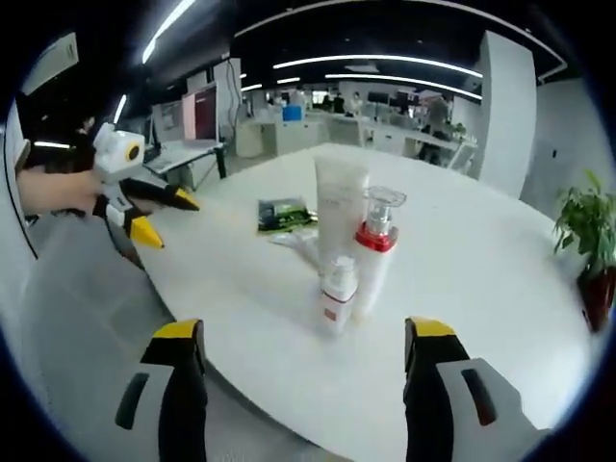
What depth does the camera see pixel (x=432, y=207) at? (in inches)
Somewhere near 19.9 inches.

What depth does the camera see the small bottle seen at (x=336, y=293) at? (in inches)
Somewhere near 7.1 inches.

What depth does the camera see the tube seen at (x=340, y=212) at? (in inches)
Somewhere near 8.3 inches.

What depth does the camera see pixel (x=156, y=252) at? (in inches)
Somewhere near 14.5 inches.

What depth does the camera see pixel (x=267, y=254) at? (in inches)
Somewhere near 14.3 inches.

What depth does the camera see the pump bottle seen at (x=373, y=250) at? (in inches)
Somewhere near 7.3 inches.

